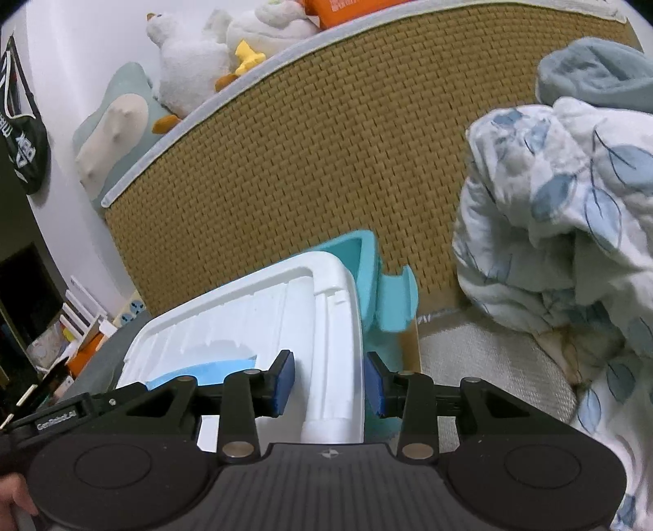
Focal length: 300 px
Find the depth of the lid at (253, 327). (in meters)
0.193m

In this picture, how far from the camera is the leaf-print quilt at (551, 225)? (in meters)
0.141m

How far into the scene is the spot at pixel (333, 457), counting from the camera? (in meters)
0.055m

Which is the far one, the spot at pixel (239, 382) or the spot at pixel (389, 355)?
The spot at pixel (389, 355)

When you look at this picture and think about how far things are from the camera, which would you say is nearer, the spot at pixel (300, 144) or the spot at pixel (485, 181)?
The spot at pixel (485, 181)

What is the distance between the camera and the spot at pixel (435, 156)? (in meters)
0.361m

